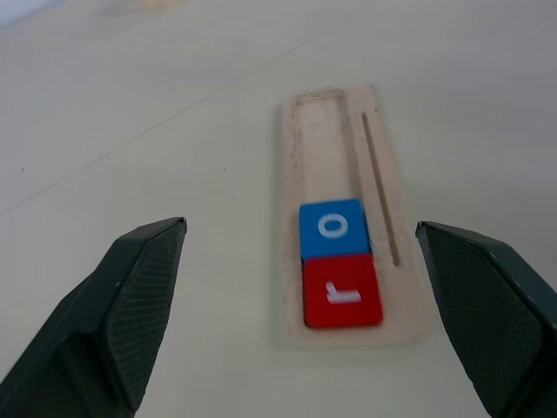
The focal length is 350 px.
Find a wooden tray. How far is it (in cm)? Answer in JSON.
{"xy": [337, 152], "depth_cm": 23.0}
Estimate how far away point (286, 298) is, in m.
0.170
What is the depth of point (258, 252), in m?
0.192
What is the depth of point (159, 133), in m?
0.296
